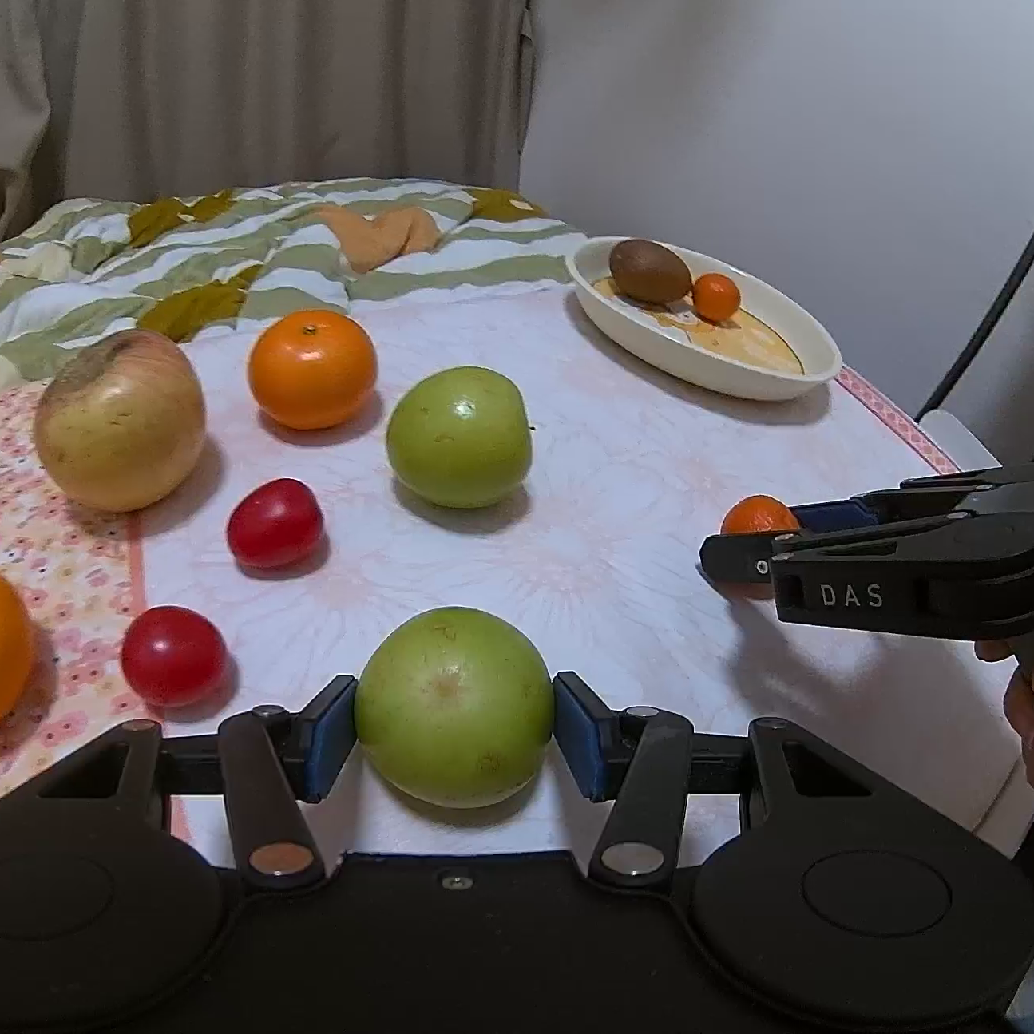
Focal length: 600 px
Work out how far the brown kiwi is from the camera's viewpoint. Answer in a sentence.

Along the camera's viewing axis, the brown kiwi is 36.1 cm out.

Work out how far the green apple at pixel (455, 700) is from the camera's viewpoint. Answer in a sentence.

Along the camera's viewing axis, the green apple at pixel (455, 700) is 12.6 cm out.

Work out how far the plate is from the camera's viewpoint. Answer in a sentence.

Along the camera's viewing axis, the plate is 29.6 cm out.

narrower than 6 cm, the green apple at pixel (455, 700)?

Yep.

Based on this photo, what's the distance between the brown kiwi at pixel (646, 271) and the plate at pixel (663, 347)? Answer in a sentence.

The estimated distance from the plate at pixel (663, 347) to the brown kiwi at pixel (646, 271) is 10.5 cm.

